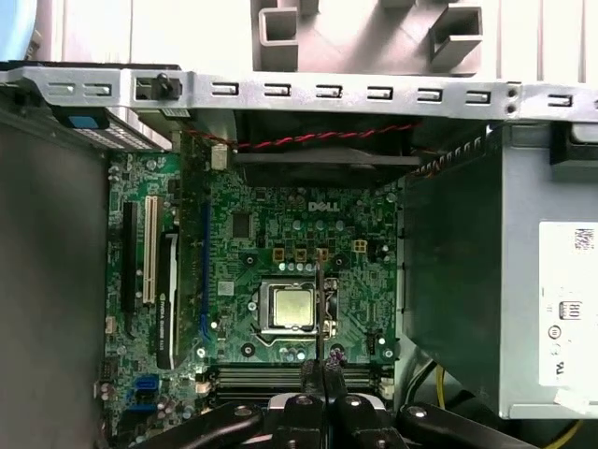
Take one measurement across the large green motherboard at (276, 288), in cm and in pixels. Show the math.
Physical size ≈ 24.2 cm
Endpoints: (108, 282), (395, 293)
Apparent size = √((395 - 108)² + (293 - 282)²) = 287 px
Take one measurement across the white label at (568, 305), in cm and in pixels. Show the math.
Physical size ≈ 7.8 cm
Endpoints: (568, 222), (568, 385)
Apparent size = 385 - 222 = 163 px
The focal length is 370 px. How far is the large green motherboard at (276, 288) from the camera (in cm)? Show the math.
Depth = focal length × physical size / apparent size = 370 × 24.2 / 287 = 31.2 cm
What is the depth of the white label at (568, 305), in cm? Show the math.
Depth = focal length × physical size / apparent size = 370 × 7.8 / 163 = 17.7 cm
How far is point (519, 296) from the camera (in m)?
0.175
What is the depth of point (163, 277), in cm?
24.1
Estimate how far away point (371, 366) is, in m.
0.314
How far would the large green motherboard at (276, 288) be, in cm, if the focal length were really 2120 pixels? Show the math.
Depth = focal length × physical size / apparent size = 2120 × 24.2 / 287 = 178.8 cm
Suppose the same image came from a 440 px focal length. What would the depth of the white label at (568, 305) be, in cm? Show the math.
Depth = focal length × physical size / apparent size = 440 × 7.8 / 163 = 21.1 cm
